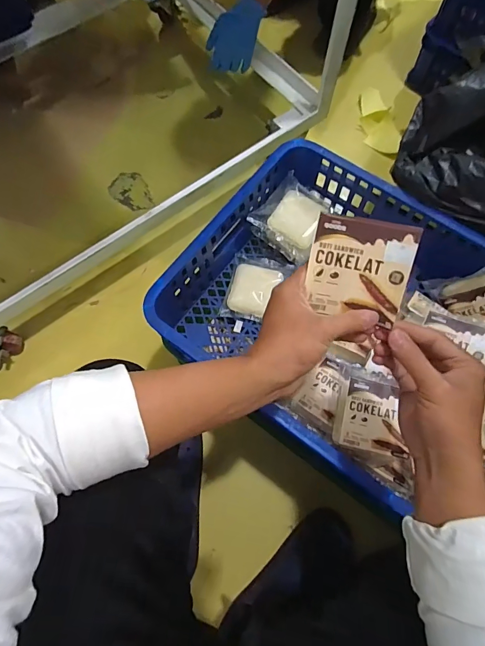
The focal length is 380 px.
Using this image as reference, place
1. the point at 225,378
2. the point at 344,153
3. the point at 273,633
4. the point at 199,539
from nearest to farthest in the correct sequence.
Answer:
the point at 225,378
the point at 273,633
the point at 199,539
the point at 344,153

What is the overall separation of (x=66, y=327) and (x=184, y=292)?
1.115ft

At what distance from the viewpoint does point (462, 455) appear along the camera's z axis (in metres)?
0.296

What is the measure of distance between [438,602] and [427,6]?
1.523 metres

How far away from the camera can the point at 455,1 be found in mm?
859

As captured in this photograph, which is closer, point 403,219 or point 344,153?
point 403,219

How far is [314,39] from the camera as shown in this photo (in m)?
1.076

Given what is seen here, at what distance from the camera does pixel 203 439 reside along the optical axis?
74.2 cm

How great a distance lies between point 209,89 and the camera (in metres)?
1.052

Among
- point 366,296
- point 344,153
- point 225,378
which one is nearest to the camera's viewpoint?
point 225,378

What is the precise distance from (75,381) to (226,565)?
0.546m

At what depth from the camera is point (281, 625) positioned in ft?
1.966

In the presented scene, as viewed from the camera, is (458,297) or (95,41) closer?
(458,297)

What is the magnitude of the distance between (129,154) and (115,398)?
0.867m

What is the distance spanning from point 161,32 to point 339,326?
123.1cm

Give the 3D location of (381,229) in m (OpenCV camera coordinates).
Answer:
(0.121, -0.082, 0.330)

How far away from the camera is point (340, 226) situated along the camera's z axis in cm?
33.7

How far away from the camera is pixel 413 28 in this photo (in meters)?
1.125

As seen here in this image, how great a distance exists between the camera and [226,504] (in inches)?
27.73

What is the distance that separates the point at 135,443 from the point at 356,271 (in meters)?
0.239

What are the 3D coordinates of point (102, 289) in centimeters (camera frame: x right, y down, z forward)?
(-31.3, -7.5, 84.8)

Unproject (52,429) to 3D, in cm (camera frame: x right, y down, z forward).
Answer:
(-13.9, 7.8, 27.8)

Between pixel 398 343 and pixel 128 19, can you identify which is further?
pixel 128 19
